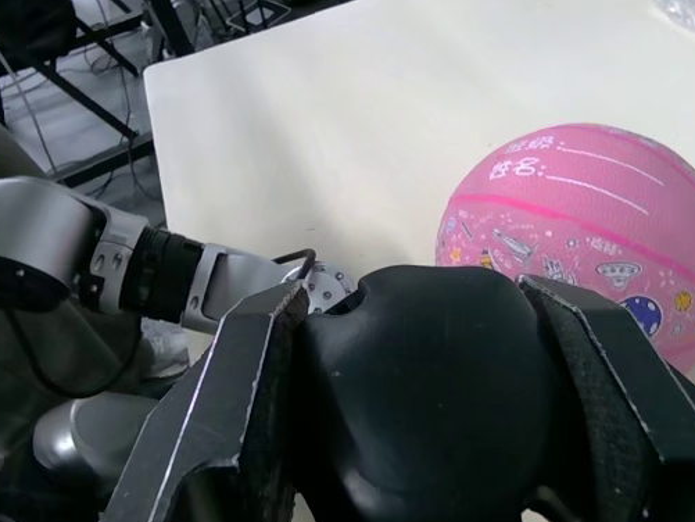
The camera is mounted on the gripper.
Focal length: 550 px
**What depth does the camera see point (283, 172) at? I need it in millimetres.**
~595 mm.

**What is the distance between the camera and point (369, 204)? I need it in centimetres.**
~54.0 cm.

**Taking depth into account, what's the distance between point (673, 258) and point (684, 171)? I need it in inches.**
~2.2 in.

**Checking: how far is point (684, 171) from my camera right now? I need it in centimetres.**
~29.0 cm.

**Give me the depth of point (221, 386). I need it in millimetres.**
~67 mm.

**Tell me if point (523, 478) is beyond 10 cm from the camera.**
No.

